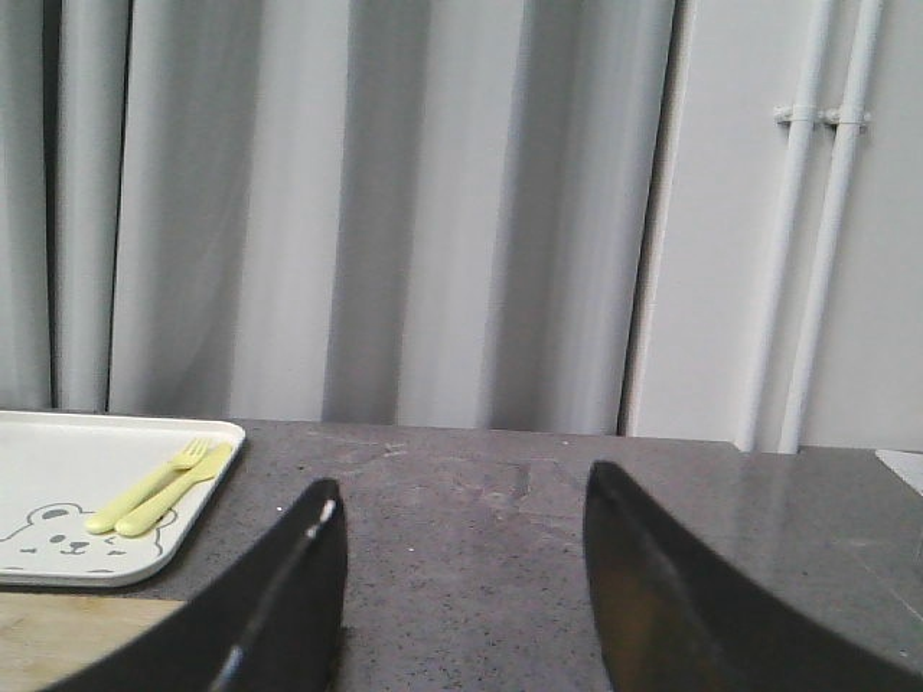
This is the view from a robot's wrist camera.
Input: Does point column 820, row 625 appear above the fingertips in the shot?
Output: no
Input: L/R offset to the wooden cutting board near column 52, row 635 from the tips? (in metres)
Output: 0.221 metres to the left
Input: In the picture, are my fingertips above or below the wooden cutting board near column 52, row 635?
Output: above
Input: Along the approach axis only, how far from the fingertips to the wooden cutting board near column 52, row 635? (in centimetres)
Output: 20.2 centimetres
